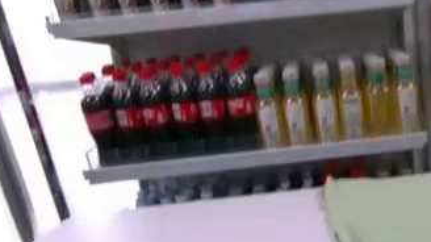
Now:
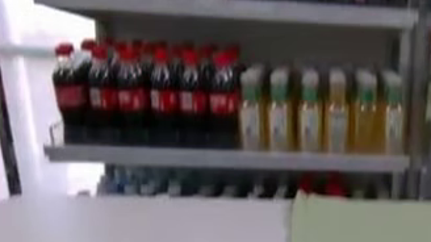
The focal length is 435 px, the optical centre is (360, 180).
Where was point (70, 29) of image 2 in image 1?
[89, 58]
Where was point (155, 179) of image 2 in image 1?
[188, 187]
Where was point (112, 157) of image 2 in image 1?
[145, 172]
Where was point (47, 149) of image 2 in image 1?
[86, 173]
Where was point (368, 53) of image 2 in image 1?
[373, 36]
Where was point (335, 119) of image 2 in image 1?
[350, 105]
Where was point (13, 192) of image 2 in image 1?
[63, 217]
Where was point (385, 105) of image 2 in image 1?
[396, 85]
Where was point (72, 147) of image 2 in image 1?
[108, 169]
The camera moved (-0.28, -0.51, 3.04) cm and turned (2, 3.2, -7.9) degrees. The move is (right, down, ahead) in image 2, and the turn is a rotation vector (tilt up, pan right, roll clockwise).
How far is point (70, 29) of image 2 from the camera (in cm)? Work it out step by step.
In image 1: (89, 58)
Lens distortion: small
With the camera's turn undone = (89, 58) rotated by (-2, -3.2, 7.9) degrees = (76, 32)
Parallax in x = 76 - 70 = 6 px, too small to triangulate
Estimated depth ≈ 153.4 cm
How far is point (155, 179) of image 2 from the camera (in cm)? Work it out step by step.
In image 1: (188, 187)
Lens distortion: small
With the camera's turn undone = (188, 187) rotated by (-2, -3.2, 7.9) degrees = (159, 177)
Parallax in x = 159 - 155 = 4 px, too small to triangulate
Estimated depth ≈ 124.9 cm
